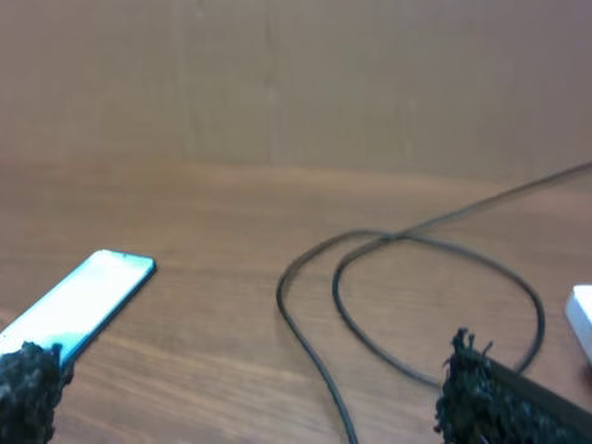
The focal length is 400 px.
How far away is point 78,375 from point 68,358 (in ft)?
0.051

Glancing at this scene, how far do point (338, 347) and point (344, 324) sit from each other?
2.5 centimetres

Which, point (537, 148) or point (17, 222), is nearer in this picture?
point (17, 222)

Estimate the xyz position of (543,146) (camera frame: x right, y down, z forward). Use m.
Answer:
(0.308, -0.095, 0.530)

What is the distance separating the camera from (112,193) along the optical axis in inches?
21.93

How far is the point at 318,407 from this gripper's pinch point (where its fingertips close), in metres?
0.201

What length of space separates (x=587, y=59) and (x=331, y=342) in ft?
1.421

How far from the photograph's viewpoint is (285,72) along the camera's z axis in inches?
21.91

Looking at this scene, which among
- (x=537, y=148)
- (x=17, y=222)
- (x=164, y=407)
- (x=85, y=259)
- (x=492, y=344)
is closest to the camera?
(x=164, y=407)

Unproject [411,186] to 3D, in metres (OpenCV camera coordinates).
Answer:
(0.154, -0.048, 0.558)

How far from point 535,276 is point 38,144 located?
820 millimetres

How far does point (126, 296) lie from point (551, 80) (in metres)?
0.527

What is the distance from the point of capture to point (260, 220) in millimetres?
485

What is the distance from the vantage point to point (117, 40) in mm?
587

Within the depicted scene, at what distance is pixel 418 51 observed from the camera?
0.508 m

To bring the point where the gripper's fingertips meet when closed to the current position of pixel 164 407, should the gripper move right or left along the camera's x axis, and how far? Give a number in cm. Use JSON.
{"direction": "left", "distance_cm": 8.1}

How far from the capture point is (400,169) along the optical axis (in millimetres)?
589

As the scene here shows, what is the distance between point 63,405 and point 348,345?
0.701 feet

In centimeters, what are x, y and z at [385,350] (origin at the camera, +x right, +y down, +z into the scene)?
(6.8, 9.9, 31.5)

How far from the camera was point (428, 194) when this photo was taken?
53.5 cm

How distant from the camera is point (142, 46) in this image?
1.916 ft

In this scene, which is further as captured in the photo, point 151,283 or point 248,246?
point 248,246

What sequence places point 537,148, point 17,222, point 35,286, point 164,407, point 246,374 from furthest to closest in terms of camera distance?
point 537,148, point 17,222, point 35,286, point 246,374, point 164,407

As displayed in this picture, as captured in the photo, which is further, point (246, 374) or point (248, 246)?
point (248, 246)

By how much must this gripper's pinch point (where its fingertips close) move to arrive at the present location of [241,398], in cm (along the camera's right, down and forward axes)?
(-2.9, 8.9, 18.2)

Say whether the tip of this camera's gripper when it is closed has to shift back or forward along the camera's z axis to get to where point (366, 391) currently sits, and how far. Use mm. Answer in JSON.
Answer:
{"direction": "forward", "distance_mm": 189}

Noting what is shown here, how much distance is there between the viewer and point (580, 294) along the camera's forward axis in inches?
13.11
